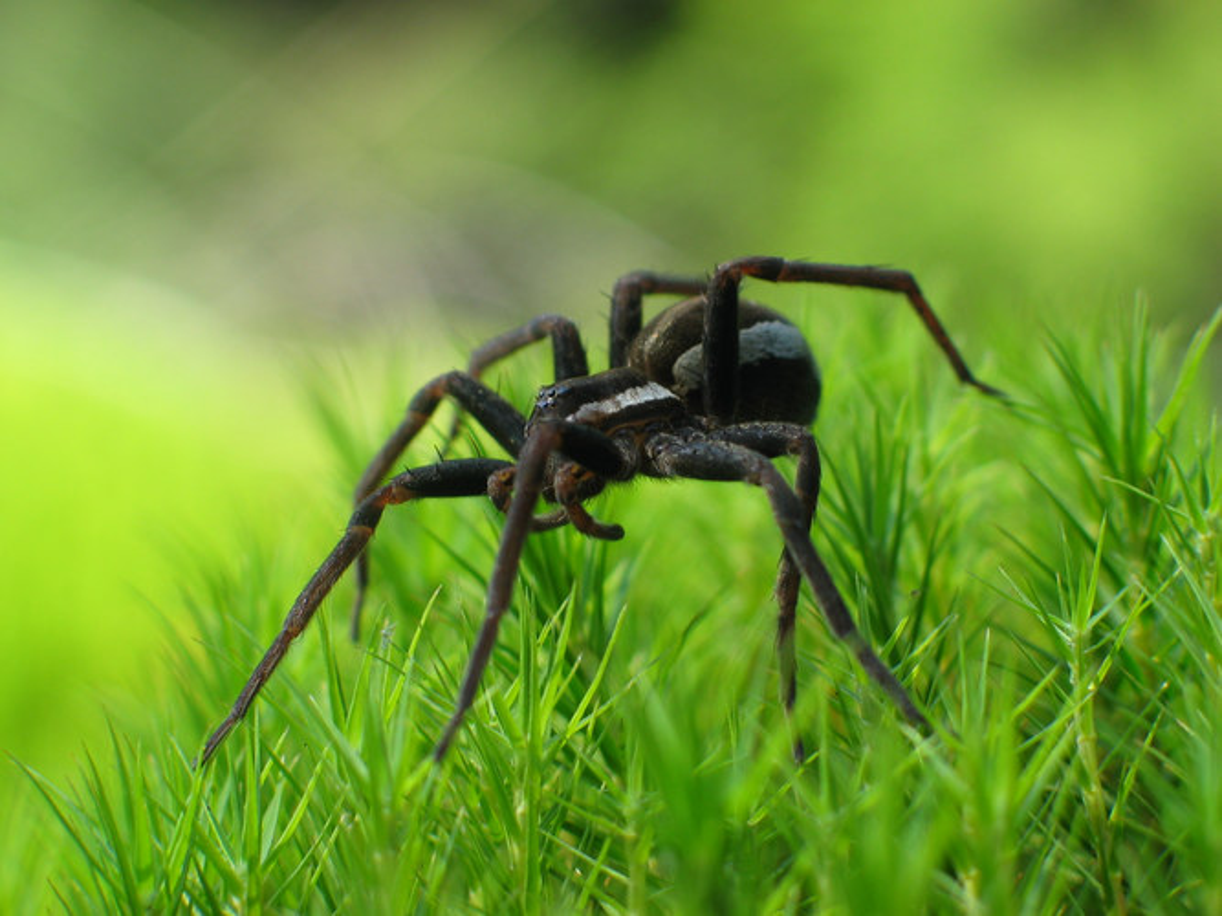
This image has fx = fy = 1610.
What distance separates the spider at <629, 433> from the camera? No need to be exact. Tell me briefly.
Answer: That's 9 cm.
